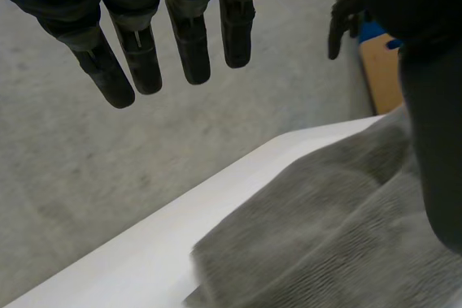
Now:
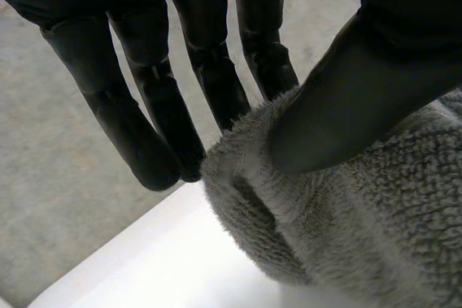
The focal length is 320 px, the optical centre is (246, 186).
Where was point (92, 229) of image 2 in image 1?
out of view
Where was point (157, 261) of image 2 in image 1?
out of view
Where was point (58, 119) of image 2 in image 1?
out of view
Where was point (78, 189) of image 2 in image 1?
out of view
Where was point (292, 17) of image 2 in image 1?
[128, 145]
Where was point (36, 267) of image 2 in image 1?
out of view
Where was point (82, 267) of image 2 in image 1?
out of view
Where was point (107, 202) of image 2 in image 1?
out of view
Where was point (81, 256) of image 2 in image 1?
out of view
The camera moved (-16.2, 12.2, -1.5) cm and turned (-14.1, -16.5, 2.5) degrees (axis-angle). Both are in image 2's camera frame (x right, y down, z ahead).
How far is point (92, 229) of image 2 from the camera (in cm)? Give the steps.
In image 1: out of view, so can't triangulate
Depth ≈ 60.9 cm
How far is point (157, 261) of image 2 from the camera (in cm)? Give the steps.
In image 1: out of view, so can't triangulate
Depth ≈ 43.3 cm
